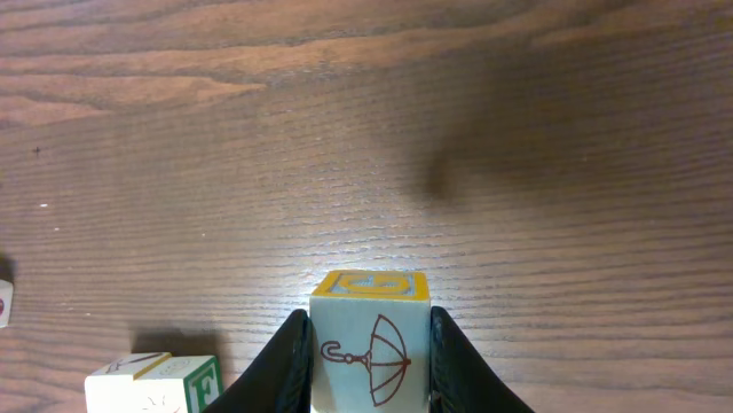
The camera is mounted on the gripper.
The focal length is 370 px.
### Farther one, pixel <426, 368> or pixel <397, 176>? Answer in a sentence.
Pixel <397, 176> lies farther out.

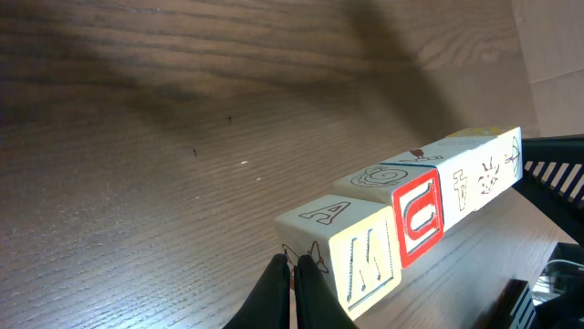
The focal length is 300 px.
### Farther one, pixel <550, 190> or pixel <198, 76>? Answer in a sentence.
Pixel <198, 76> lies farther out.

